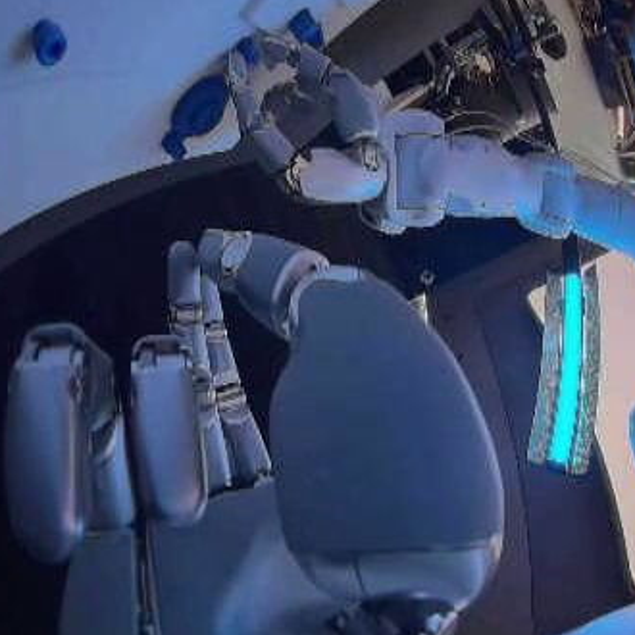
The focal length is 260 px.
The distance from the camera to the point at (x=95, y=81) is 8.9 cm.
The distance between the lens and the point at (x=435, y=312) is 275.0 cm.
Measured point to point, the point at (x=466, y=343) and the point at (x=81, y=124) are 268.9 cm apart.
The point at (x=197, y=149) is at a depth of 27.1 cm.
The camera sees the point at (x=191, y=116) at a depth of 18.7 cm.
